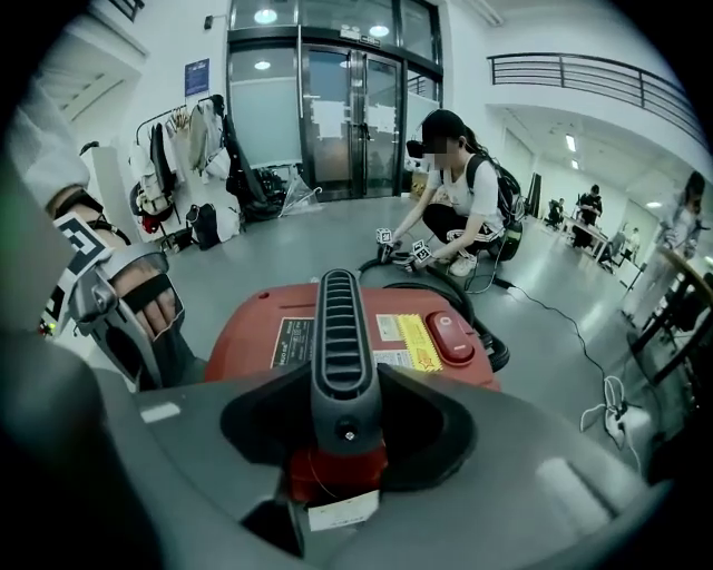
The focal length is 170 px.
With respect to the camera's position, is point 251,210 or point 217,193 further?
point 251,210

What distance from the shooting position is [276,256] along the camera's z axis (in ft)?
4.045

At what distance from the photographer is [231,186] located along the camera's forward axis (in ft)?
4.684

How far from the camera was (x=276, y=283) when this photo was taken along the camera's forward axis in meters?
0.971

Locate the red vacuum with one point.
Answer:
(250, 341)

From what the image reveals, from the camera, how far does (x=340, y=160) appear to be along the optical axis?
232.3 cm

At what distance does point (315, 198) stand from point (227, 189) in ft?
3.587

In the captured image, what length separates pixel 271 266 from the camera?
3.676ft

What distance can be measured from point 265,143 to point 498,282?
3068 millimetres

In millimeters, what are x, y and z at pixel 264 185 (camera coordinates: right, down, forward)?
(-1290, -1377, 2070)

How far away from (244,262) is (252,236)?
54.6 cm

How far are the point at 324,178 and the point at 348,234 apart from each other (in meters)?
1.524

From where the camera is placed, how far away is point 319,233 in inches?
62.06

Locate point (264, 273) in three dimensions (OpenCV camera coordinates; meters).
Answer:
(-0.604, -0.049, 1.057)

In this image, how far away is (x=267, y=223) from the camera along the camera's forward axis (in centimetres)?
188.7

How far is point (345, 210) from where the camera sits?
216.9 cm

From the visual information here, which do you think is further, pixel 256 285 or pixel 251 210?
pixel 251 210
